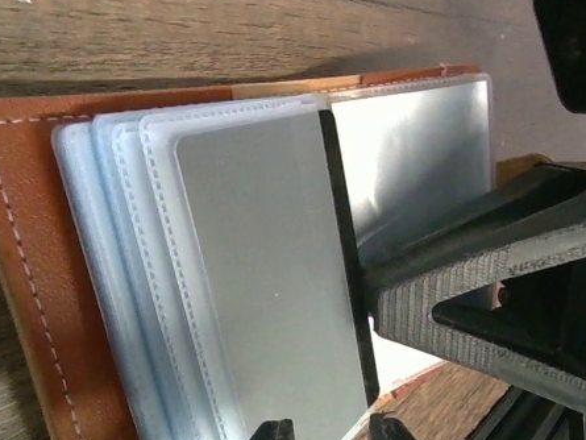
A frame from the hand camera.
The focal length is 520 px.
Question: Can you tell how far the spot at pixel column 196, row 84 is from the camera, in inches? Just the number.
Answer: 4.8

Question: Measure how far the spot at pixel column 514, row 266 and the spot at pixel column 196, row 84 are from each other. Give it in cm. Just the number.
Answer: 8.9

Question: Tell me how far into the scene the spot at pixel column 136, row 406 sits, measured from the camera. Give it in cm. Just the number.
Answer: 9.7

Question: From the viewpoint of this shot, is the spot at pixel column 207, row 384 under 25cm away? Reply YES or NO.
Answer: YES

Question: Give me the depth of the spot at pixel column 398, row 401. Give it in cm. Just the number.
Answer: 17.7

